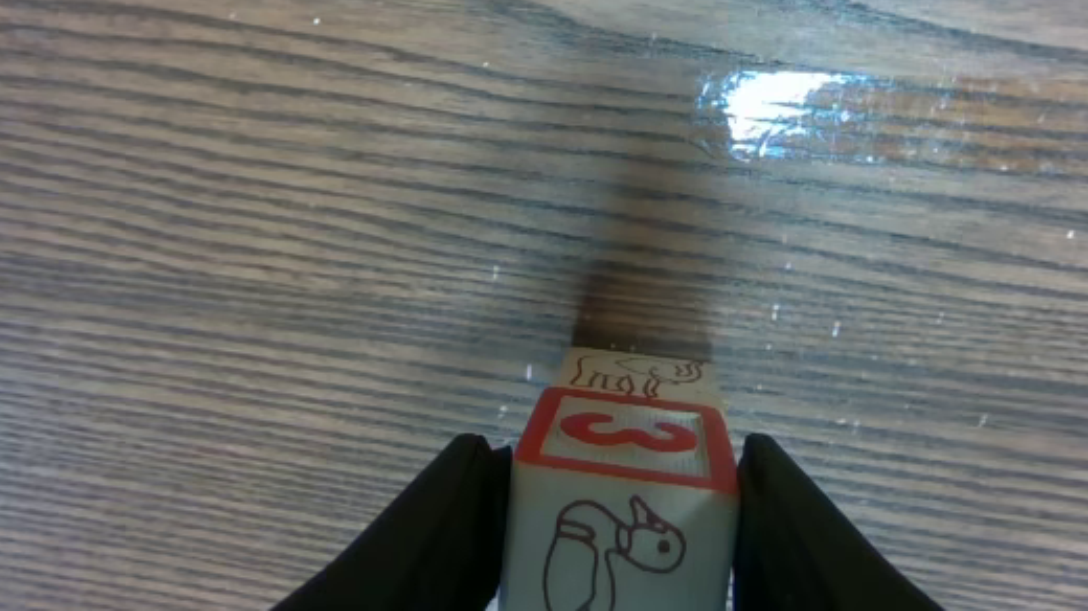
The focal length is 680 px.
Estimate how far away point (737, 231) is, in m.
0.140
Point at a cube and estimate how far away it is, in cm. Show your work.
Pixel: (624, 482)
Edges: (512, 496), (734, 517)
Size in the image = √((734 - 512)² + (517 - 496)²) = 223 px
Actual size ≈ 2.8 cm
Depth = focal length × actual size / size in the image = 680 × 2.8 / 223 = 8.5 cm
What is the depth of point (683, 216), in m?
0.141
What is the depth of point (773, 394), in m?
0.143
